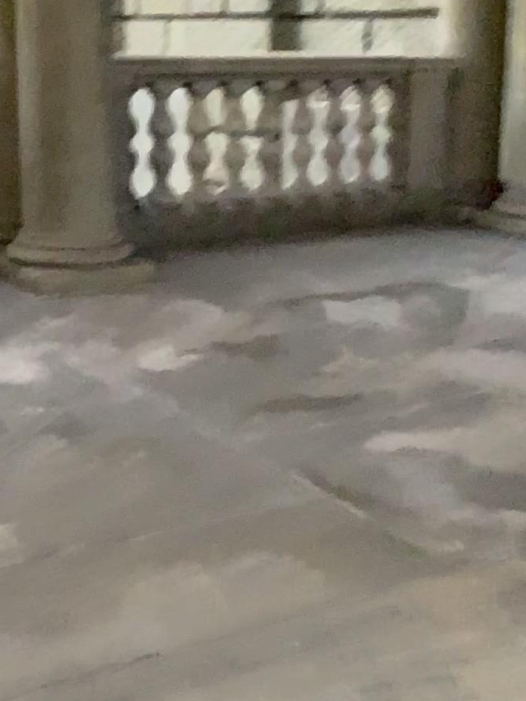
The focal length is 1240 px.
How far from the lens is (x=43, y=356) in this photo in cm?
417

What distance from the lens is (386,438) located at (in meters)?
3.44

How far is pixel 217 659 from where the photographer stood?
2.27 meters

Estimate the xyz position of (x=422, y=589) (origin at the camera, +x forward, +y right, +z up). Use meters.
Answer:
(2.56, 0.32, -0.48)

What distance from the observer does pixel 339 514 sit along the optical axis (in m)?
2.93

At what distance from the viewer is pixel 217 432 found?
3.46 meters

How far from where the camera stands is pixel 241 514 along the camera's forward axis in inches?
115

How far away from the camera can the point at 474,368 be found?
4085 mm

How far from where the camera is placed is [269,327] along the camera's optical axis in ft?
15.0

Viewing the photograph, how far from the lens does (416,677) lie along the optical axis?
2227 millimetres

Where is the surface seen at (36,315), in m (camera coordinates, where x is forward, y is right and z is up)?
(4.74, -0.87, 0.13)
